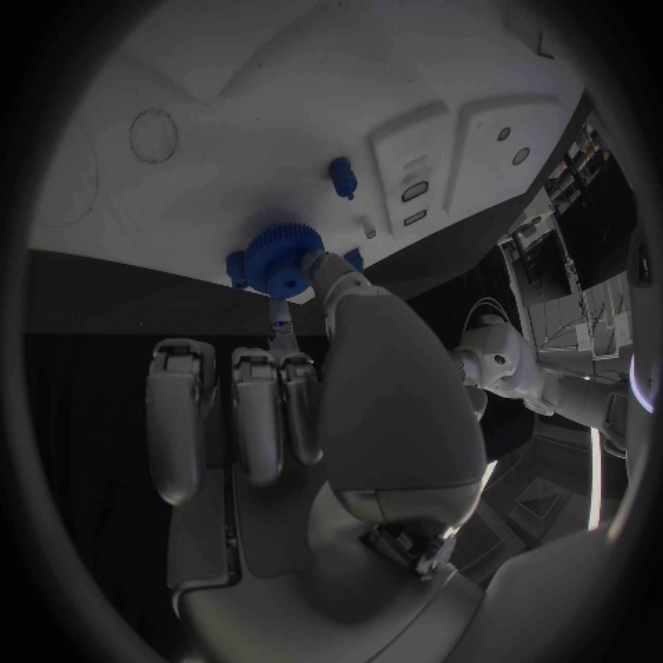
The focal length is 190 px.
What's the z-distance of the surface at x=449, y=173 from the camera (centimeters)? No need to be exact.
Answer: about 11 cm
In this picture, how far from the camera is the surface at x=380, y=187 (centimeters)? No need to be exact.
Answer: about 12 cm
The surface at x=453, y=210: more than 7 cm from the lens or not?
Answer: yes
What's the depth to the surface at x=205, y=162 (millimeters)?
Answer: about 65 mm
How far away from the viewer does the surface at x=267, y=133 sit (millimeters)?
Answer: about 67 mm
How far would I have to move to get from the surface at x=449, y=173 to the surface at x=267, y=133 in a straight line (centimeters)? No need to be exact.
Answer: about 14 cm
